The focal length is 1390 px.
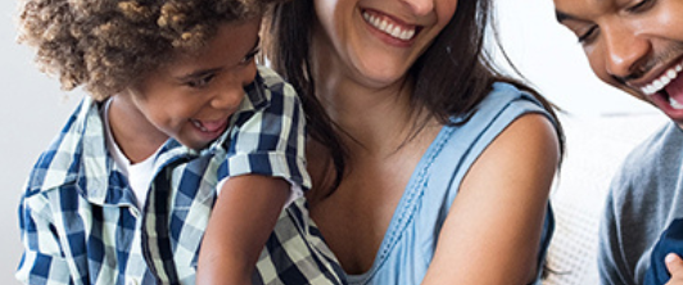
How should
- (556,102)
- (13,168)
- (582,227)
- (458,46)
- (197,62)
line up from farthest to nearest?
1. (13,168)
2. (556,102)
3. (582,227)
4. (458,46)
5. (197,62)

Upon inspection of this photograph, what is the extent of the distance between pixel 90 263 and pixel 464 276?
408mm

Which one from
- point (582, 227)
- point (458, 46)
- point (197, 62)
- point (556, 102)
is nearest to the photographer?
point (197, 62)

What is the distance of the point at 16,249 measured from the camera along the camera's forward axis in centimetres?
324

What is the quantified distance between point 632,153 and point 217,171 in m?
0.54

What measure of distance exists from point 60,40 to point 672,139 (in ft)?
2.36

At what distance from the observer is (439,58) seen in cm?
163

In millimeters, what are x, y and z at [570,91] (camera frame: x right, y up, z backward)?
(410, 91, -2473)

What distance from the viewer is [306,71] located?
66.9 inches

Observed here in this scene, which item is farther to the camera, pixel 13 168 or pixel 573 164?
pixel 13 168

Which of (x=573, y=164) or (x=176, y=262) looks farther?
(x=573, y=164)

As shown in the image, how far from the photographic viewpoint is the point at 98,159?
149 centimetres

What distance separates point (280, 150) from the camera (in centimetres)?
144

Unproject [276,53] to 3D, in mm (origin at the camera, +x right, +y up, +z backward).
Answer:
(-79, 109, -1708)

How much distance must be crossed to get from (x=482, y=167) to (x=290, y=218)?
22 centimetres

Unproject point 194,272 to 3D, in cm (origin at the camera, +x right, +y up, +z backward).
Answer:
(-15, -14, -147)

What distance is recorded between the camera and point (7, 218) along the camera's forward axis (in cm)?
323

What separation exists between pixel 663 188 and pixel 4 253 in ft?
6.56

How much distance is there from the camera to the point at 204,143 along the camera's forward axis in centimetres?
145

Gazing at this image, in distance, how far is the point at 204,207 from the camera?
146 cm

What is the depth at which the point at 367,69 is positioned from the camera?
5.18 ft

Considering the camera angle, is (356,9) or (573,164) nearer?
(356,9)

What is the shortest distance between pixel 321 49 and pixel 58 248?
39cm
